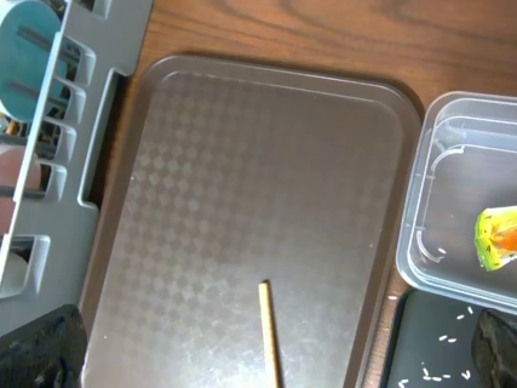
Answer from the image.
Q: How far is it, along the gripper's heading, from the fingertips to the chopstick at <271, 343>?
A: Counting only the direction the gripper points, the chopstick at <271, 343> is ahead of the jaw tips by 21.2 cm.
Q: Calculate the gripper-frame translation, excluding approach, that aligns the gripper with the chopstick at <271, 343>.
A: You point straight at the chopstick at <271, 343> after moving 0.3 cm left and 21.3 cm down.
